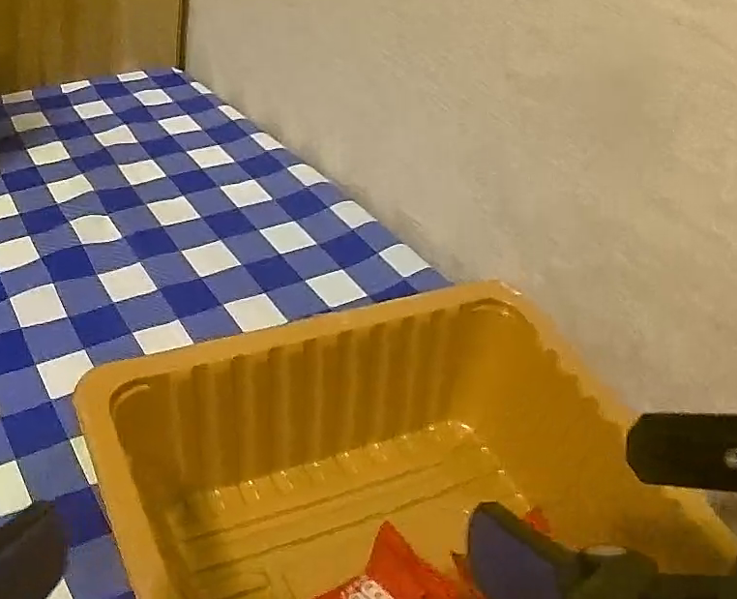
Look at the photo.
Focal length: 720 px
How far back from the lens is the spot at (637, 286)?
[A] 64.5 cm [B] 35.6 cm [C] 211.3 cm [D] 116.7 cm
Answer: B
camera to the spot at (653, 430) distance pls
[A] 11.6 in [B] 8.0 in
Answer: B
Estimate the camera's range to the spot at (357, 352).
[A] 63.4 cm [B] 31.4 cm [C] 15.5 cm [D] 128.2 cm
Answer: B
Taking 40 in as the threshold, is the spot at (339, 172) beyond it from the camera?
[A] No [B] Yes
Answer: A
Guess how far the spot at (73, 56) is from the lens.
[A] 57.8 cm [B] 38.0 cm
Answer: A
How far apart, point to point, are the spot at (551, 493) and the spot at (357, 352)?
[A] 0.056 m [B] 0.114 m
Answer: B
